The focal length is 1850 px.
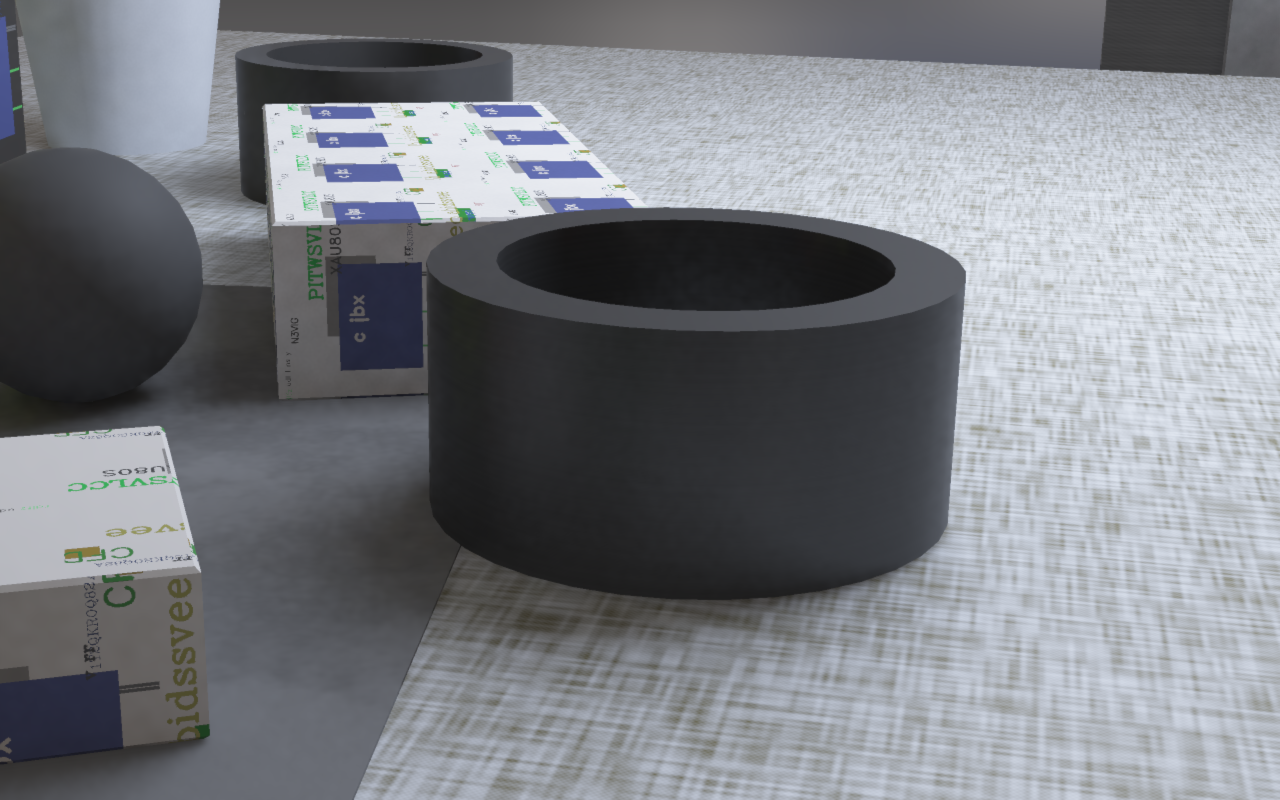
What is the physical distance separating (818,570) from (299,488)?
0.359ft

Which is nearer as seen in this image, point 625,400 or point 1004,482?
point 625,400

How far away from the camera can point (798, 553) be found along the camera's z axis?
0.319 metres

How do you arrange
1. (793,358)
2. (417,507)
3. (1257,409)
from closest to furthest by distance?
(793,358)
(417,507)
(1257,409)

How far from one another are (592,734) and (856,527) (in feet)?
0.240

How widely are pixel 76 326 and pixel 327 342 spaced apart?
2.22 inches

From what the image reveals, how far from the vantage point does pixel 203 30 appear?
726 mm

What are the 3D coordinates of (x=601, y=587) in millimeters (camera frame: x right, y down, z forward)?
(-7, 33, 321)

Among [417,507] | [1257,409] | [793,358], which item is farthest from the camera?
[1257,409]

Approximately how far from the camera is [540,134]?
0.530 m

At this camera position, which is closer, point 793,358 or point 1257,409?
point 793,358

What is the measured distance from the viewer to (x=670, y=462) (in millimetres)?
311

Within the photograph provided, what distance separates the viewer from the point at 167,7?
0.706 m

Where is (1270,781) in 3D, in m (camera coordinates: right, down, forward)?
(0.090, 0.054, 0.263)

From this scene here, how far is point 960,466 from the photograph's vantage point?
390 mm

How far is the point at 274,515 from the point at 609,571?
2.88 inches

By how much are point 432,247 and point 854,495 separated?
13.7 centimetres

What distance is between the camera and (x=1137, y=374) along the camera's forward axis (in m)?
0.459

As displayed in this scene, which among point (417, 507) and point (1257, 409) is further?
point (1257, 409)

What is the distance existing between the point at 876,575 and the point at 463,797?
4.08 inches

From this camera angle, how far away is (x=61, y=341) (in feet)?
1.279

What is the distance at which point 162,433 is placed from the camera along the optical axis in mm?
315

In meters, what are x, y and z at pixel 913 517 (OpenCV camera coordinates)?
(0.049, 0.021, 0.334)
